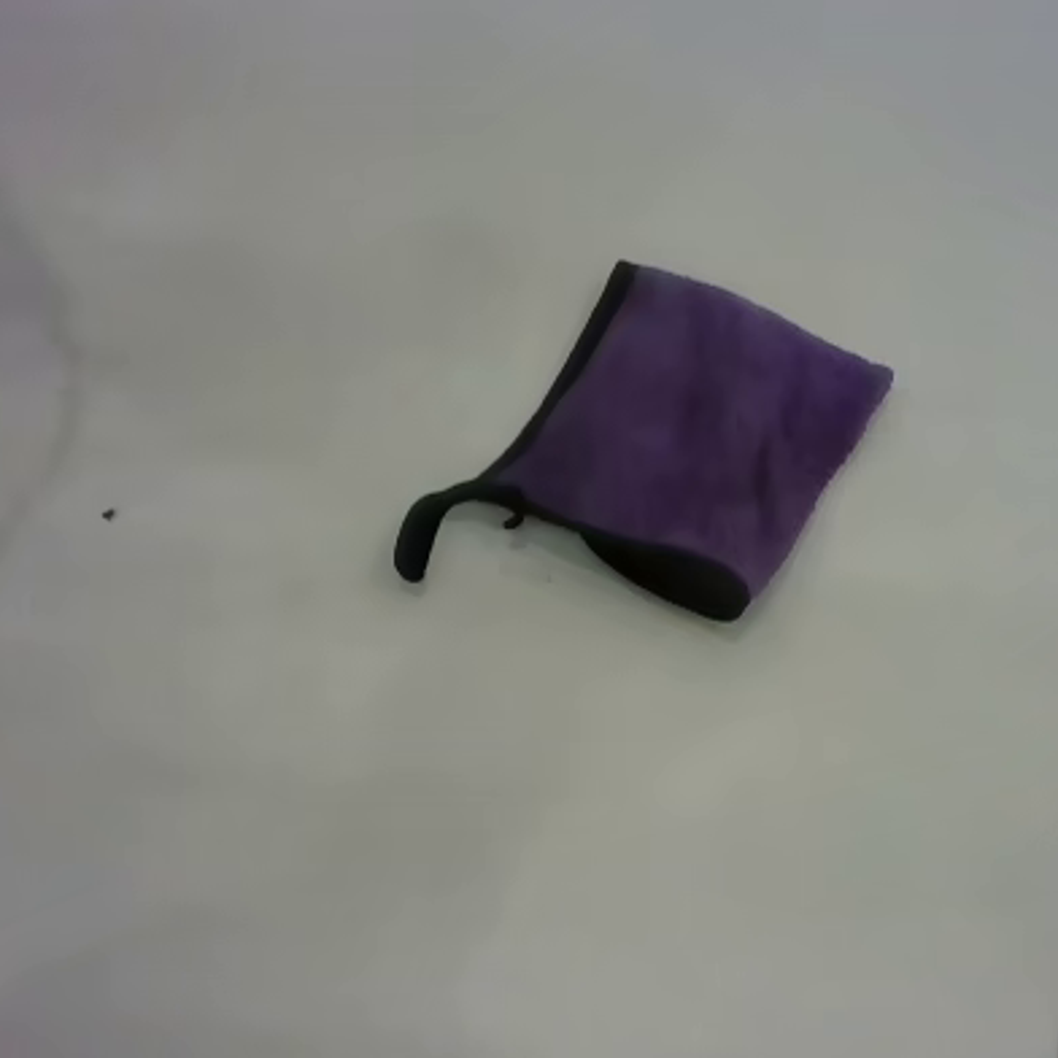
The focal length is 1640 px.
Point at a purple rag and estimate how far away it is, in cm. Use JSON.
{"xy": [705, 457], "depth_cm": 57.2}
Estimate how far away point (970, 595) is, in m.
0.553
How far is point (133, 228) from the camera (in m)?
0.622
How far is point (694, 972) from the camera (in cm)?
48.6
